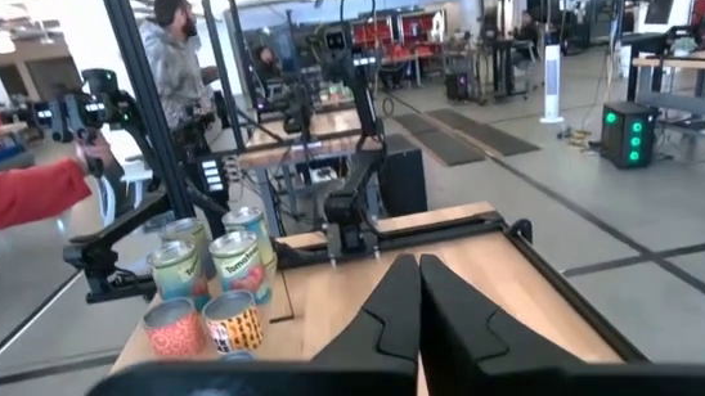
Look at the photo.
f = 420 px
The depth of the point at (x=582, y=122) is 4.82 meters.
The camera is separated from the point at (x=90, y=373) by 2.10 meters.
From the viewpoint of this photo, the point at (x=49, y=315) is 2.71 meters away.
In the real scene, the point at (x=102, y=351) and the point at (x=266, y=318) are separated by 2.16 meters, point to point.
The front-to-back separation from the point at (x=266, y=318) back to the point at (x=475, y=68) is 5.36 meters.
